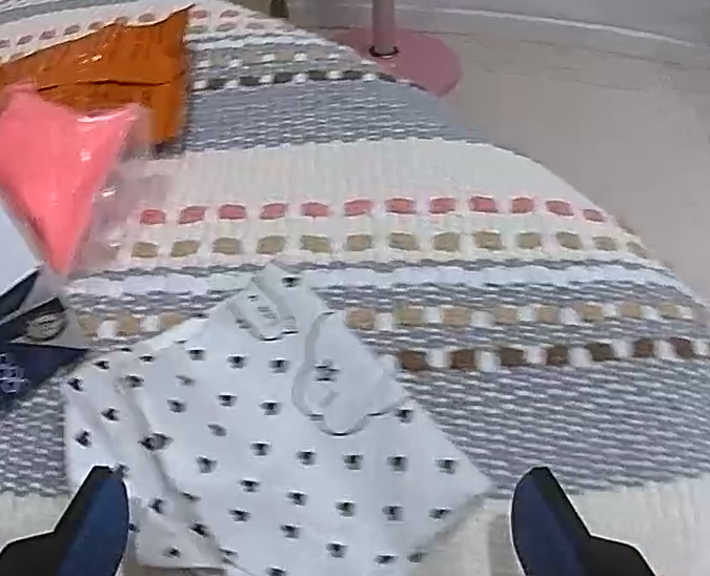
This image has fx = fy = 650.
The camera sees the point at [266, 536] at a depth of 12.9 centimetres.
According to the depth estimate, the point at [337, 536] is 13.0 centimetres from the camera.
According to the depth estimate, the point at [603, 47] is 161.6 centimetres from the camera.
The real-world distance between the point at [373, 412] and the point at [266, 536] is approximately 3.7 centimetres.
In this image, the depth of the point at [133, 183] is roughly 20.5 centimetres.
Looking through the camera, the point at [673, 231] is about 119.9 centimetres away.
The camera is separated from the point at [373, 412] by 14.5 centimetres.
